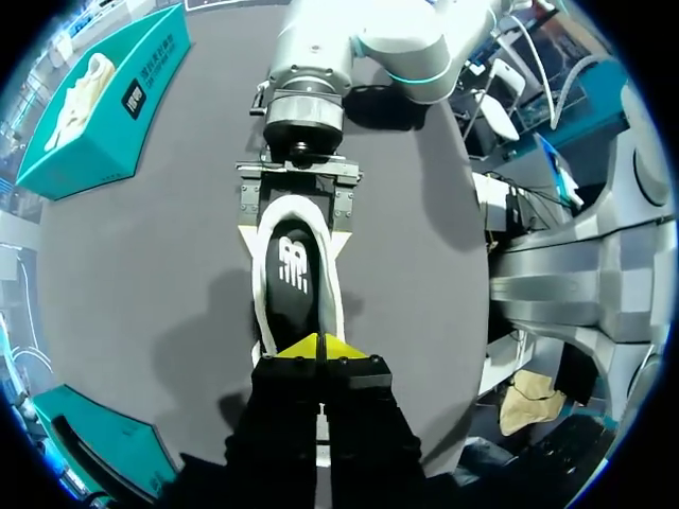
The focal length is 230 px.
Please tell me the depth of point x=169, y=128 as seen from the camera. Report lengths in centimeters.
25.2 centimeters.
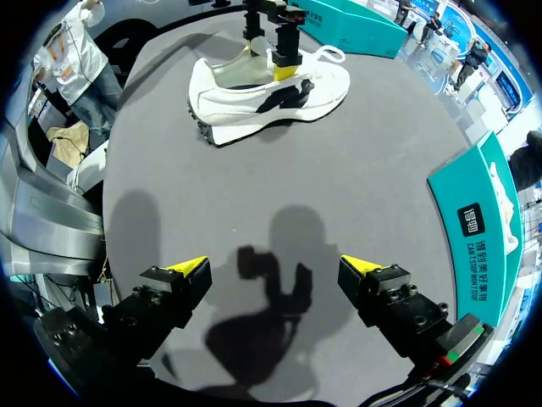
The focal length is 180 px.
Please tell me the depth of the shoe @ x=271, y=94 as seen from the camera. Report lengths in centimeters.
21.0 centimeters.
